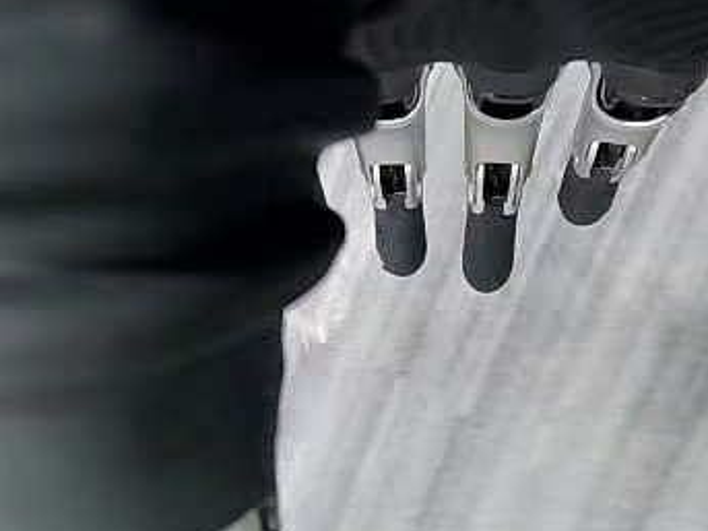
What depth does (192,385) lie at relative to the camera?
0.179 ft

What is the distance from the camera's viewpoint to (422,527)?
0.645 meters

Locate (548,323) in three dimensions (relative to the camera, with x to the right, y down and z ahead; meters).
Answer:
(0.188, 0.056, 0.577)

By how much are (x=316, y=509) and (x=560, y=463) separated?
319mm

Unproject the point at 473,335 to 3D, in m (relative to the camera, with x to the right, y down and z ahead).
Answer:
(0.125, 0.073, 0.626)

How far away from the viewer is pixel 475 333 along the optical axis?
0.625 meters

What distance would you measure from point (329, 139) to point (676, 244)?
534 millimetres

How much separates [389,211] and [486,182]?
0.025 metres

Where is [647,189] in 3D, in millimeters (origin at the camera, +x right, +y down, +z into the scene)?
(265, -70, 533)

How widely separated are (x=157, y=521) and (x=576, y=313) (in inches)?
21.82

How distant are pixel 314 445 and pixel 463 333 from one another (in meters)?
0.247

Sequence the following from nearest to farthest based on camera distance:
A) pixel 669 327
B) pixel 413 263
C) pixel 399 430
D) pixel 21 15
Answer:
pixel 21 15 < pixel 413 263 < pixel 669 327 < pixel 399 430

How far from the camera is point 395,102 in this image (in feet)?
0.371

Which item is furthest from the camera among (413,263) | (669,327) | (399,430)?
(399,430)

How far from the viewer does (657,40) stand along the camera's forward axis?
0.080 m

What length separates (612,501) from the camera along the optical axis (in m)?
0.523

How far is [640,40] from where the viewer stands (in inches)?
3.14

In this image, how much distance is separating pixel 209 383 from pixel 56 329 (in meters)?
0.013

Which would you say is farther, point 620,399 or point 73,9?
point 620,399

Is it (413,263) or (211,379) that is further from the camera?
(413,263)

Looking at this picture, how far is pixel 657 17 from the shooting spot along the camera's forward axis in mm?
75

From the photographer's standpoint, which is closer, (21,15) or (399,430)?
(21,15)

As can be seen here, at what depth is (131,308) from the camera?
4.9cm
